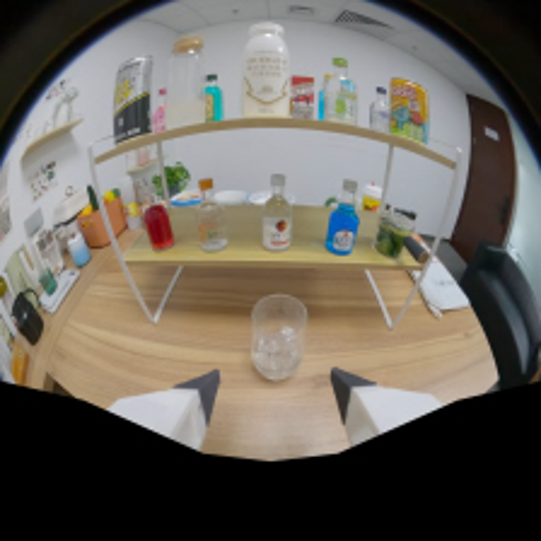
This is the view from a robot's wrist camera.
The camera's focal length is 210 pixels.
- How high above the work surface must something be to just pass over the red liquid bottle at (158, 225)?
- 0.225 metres.
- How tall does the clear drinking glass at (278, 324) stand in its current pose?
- 0.132 metres.
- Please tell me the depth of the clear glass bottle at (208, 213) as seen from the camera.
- 0.245 metres.
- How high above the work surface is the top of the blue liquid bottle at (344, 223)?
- 0.251 metres.
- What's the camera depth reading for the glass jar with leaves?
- 1.233 metres.
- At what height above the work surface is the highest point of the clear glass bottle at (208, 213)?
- 0.248 metres.
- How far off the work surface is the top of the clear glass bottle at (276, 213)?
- 0.250 metres.
